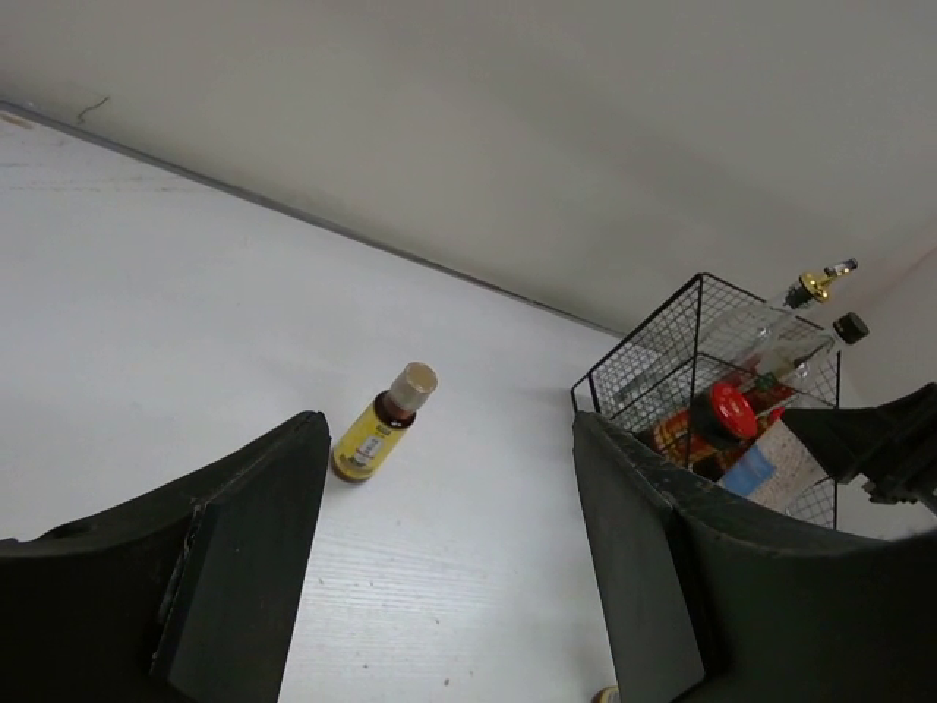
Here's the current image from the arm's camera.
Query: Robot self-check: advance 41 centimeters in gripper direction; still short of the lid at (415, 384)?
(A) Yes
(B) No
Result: (B)
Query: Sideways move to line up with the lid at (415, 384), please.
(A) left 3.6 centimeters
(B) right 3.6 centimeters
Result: (A)
